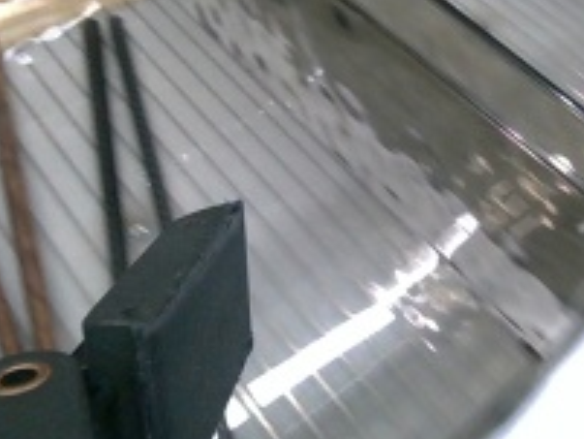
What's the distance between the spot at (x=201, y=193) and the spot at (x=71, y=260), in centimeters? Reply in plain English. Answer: Measured point to point, the spot at (x=201, y=193) and the spot at (x=71, y=260) are 4.8 cm apart.
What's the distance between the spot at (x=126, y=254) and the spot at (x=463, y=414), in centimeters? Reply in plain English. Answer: Measured point to point, the spot at (x=126, y=254) and the spot at (x=463, y=414) are 12.3 cm apart.
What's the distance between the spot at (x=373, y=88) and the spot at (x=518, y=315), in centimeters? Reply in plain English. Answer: Measured point to point, the spot at (x=373, y=88) and the spot at (x=518, y=315) are 8.9 cm apart.
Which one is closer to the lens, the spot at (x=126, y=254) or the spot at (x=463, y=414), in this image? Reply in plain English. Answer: Between the spot at (x=126, y=254) and the spot at (x=463, y=414), the one that comes first in depth is the spot at (x=463, y=414).
